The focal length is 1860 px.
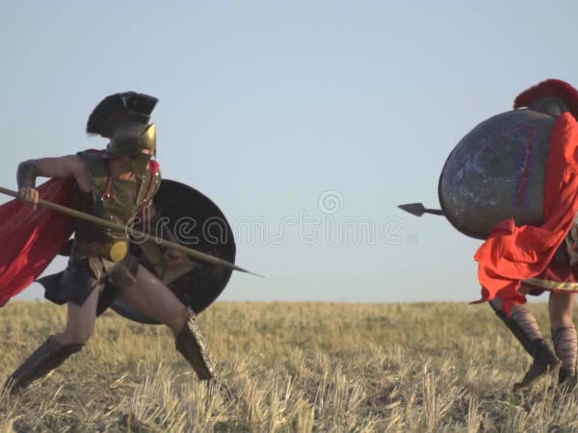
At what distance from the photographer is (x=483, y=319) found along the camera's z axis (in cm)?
3366

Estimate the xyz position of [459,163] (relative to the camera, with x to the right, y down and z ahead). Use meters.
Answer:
(1.04, -0.33, 11.34)

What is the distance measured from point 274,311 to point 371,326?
6145 millimetres

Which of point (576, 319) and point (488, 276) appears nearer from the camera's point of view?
point (488, 276)

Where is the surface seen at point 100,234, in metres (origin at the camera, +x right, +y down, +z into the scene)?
(-1.15, 0.11, 11.39)

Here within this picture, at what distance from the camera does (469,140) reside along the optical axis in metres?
11.4

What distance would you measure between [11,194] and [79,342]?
3.17 feet

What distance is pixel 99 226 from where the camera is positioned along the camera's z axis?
1143 cm

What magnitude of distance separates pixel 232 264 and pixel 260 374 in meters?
2.48

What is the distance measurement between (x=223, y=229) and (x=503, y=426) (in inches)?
120

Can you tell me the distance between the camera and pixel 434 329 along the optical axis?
28430 millimetres

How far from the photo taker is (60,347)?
36.1 ft

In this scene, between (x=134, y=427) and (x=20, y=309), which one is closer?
(x=134, y=427)

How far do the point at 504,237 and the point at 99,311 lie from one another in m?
2.88

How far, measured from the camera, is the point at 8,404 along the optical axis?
34.0 ft

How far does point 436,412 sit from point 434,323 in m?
20.4

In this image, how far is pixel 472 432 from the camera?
9.24 m

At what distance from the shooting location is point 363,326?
29.4 m

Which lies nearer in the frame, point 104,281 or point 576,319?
point 104,281

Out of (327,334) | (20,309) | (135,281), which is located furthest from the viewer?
(20,309)

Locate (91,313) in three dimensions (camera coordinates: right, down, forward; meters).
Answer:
(-1.18, 0.58, 11.17)

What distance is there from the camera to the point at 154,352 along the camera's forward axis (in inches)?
727

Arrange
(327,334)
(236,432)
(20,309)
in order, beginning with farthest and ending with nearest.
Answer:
(20,309) → (327,334) → (236,432)
